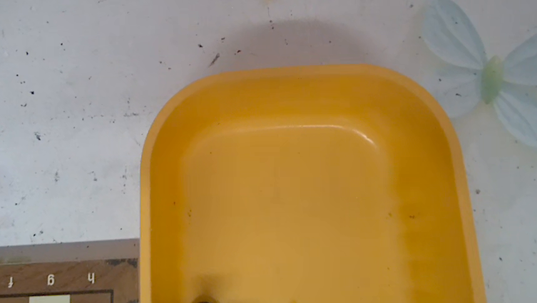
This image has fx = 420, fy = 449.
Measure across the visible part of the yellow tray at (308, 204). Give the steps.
Actual size ≈ 16.4 cm
Edges: (139, 279), (481, 275)
Size in pixels = √((481 - 139)² + (279 - 275)²) = 342 px
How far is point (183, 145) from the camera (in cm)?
26.6
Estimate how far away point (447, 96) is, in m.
0.284
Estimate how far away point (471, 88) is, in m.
0.283
